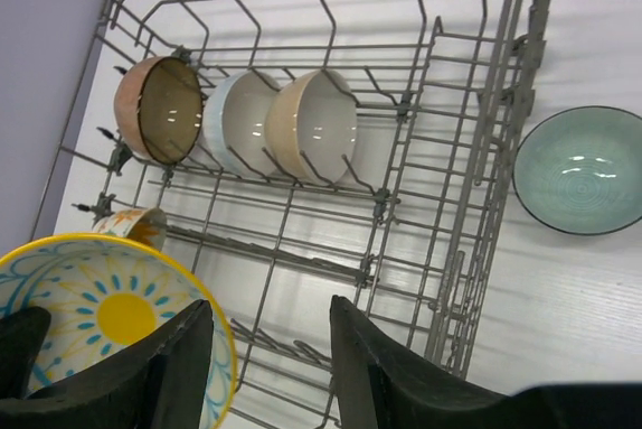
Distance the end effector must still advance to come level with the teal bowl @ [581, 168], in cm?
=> 22.6
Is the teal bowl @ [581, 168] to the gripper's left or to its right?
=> right
